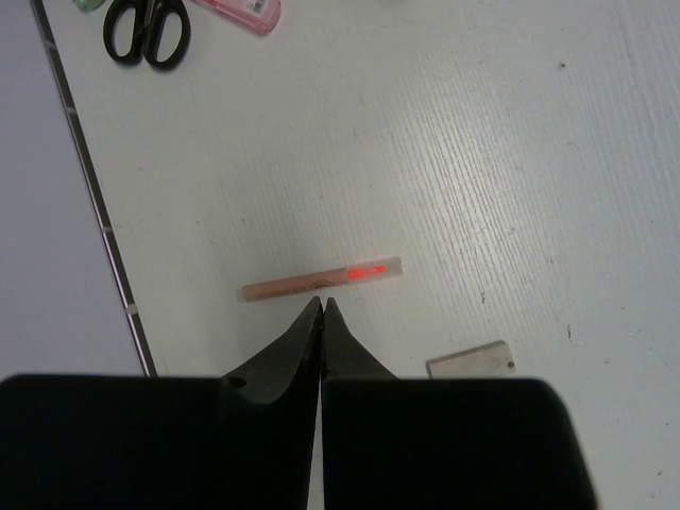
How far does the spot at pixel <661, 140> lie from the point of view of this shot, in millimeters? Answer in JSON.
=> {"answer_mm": 267}
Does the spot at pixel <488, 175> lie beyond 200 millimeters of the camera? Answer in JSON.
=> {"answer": true}
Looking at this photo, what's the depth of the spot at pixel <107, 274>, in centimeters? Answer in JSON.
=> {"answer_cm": 31.6}
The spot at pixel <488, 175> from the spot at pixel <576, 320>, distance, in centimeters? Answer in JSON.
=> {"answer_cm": 11.4}
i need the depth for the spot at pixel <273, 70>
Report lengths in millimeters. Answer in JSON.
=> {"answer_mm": 297}
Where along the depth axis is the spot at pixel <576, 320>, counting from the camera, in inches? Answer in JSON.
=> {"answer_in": 10.9}
